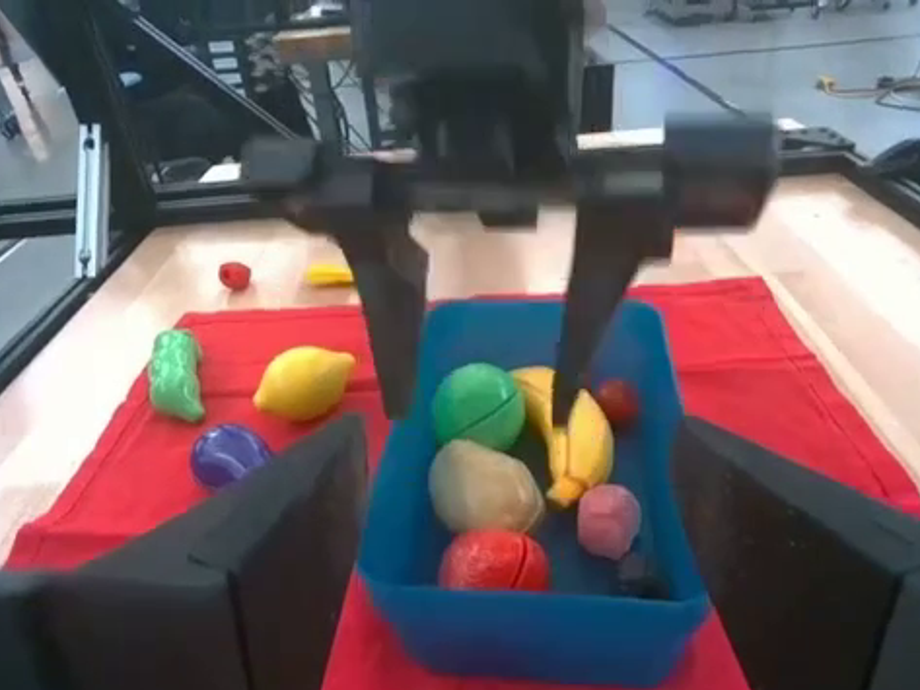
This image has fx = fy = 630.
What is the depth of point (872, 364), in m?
0.383
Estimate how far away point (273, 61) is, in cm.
176.5
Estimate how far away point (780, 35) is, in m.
4.404
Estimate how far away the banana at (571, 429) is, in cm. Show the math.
Physical size ≈ 3.1 cm
Opposite edges: (546, 437), (605, 419)
Size in pixels = √((605 − 546)² + (437 − 419)²) = 62 px
Depth = focal length × physical size ÷ size in pixels = 630 × 3.1 ÷ 62 = 31.5 cm
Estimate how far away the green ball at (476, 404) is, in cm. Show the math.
Physical size ≈ 4.7 cm
Opposite edges: (432, 400), (523, 410)
Size in pixels = √((523 − 432)² + (410 − 400)²) = 92 px
Depth = focal length × physical size ÷ size in pixels = 630 × 4.7 ÷ 92 = 32.2 cm
